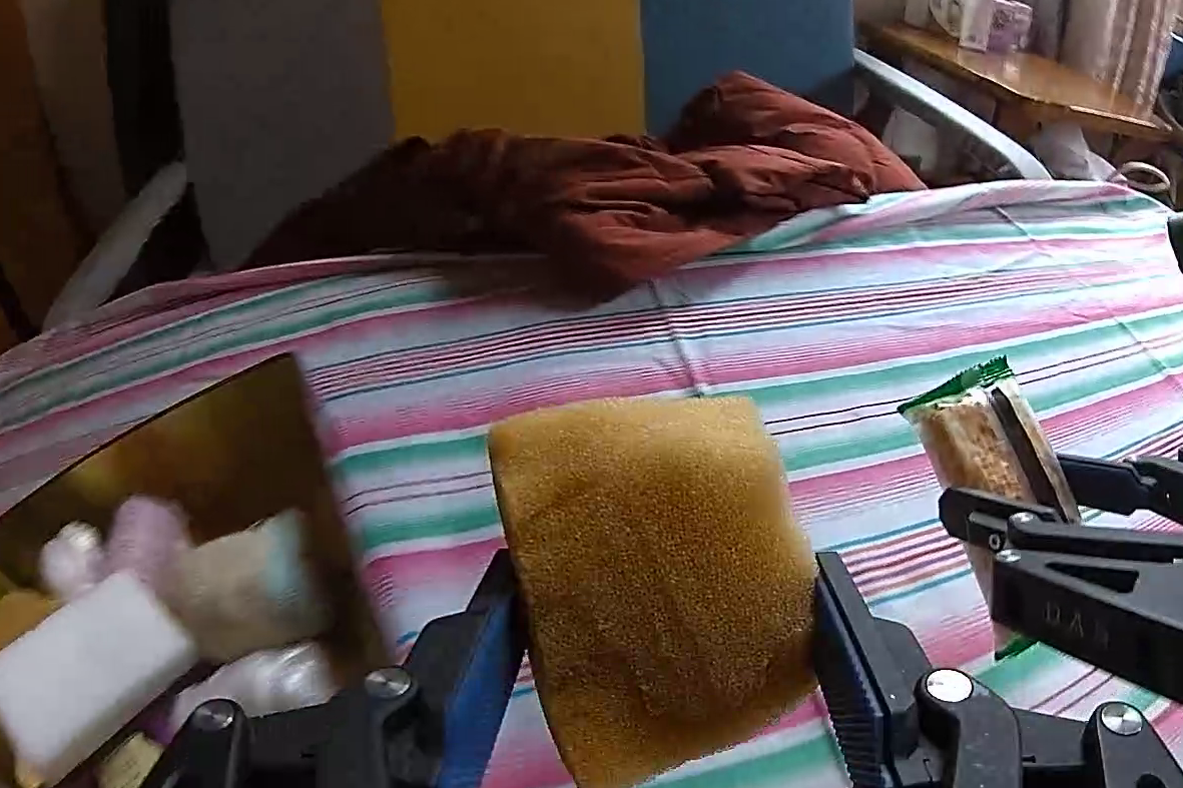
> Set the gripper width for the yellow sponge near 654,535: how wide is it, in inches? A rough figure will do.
around 2 in
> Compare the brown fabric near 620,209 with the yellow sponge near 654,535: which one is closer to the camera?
the yellow sponge
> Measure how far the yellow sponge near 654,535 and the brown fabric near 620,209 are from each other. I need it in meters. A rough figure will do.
around 0.32 m
